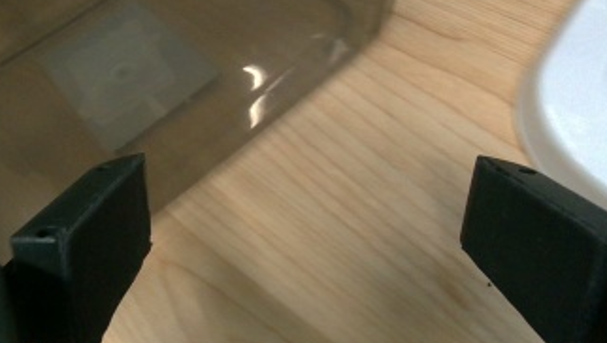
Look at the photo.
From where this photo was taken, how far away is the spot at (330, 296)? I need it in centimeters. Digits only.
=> 11.4
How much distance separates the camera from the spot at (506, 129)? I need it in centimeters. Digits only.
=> 13.5
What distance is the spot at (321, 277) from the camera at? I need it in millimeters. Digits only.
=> 116
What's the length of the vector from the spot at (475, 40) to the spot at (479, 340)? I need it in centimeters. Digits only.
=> 10.3
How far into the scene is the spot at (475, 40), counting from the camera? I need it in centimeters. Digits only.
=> 15.3
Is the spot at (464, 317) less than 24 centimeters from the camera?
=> Yes
